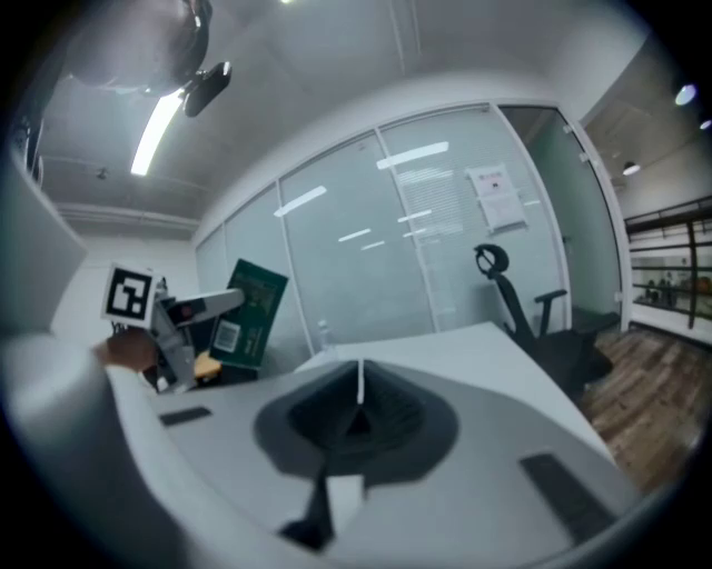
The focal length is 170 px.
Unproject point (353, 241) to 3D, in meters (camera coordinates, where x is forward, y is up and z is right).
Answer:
(1.277, 0.313, -0.061)

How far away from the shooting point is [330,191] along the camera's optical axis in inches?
51.89

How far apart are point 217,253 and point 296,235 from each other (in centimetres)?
155.8

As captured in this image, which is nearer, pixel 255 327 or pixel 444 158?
pixel 255 327

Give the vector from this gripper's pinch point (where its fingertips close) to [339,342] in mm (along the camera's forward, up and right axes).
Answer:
(1255, -466, -172)

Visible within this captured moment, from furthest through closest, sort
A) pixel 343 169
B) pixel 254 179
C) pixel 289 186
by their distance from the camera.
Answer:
pixel 254 179, pixel 289 186, pixel 343 169

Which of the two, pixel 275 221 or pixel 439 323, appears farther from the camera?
pixel 275 221

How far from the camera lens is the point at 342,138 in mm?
1226

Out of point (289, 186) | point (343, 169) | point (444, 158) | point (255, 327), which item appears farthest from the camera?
point (289, 186)

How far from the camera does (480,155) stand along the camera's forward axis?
91.5cm

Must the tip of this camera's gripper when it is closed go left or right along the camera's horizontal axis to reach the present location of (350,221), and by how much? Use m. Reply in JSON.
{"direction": "left", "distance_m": 0.072}

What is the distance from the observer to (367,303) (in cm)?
126.5

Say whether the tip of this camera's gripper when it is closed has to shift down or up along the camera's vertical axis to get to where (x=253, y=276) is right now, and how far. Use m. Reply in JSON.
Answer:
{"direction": "up", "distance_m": 0.062}

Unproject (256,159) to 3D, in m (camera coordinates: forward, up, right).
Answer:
(1.644, 1.566, -1.336)

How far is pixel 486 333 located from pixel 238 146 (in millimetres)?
3418

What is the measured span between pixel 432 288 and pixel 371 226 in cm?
63.8

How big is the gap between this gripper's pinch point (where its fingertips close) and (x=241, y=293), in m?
0.199

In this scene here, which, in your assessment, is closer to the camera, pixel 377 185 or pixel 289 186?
pixel 377 185

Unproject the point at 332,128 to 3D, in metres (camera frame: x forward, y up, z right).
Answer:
(1.294, 1.520, -0.286)

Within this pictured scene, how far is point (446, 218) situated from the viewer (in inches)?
41.20

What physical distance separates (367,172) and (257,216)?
129.2 centimetres

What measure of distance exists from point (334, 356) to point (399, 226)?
949mm

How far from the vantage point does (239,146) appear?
5.607 feet

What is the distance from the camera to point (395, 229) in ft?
3.826

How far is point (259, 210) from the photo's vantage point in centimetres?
161.5

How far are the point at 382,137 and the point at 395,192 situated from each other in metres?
0.558

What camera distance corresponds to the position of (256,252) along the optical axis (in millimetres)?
1644
